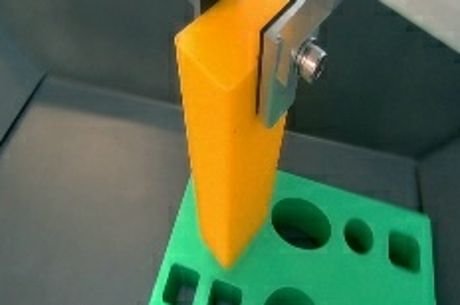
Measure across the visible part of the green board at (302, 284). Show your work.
Actual size ≈ 23.8 cm
Opposite edges: (157, 284), (433, 284)
Size in pixels = 433 − 157 = 276 px
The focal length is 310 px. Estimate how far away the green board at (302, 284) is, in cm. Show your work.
Depth = focal length × actual size / size in pixels = 310 × 23.8 / 276 = 26.7 cm
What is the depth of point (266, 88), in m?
0.12
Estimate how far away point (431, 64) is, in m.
0.31
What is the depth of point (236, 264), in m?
0.28
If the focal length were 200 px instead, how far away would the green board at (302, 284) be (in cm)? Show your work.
Depth = focal length × actual size / size in pixels = 200 × 23.8 / 276 = 17.2 cm
